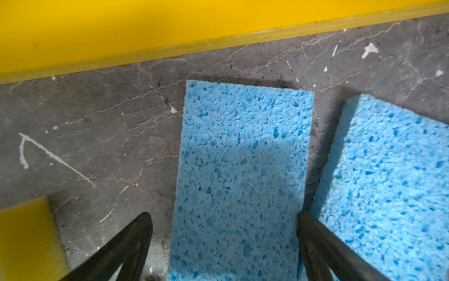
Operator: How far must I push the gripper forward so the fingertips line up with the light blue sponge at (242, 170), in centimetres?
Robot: 1.4
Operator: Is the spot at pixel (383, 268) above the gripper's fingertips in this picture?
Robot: no
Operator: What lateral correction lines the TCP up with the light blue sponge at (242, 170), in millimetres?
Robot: right 12
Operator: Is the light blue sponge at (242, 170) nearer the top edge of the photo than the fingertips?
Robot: yes
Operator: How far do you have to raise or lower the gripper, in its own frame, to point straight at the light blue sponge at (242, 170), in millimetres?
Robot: up 27
